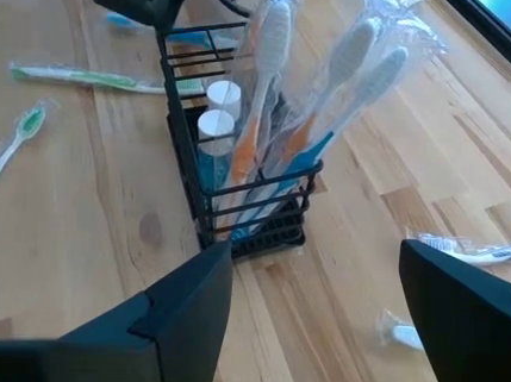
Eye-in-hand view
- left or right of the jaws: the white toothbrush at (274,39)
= left
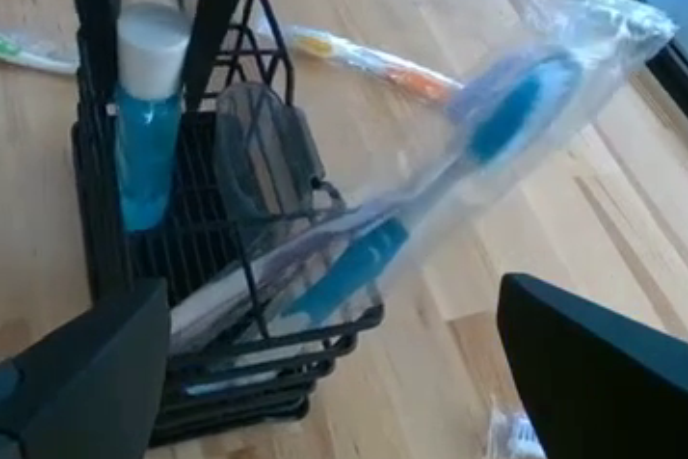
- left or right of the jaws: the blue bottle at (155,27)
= left
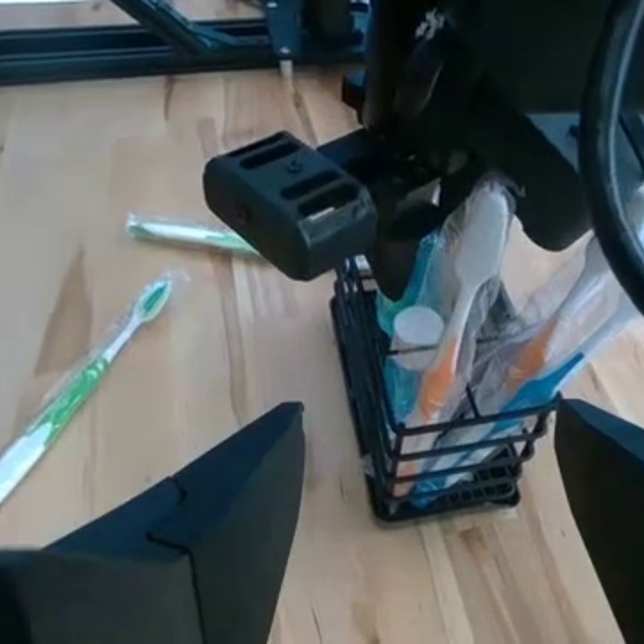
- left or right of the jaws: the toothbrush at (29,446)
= left
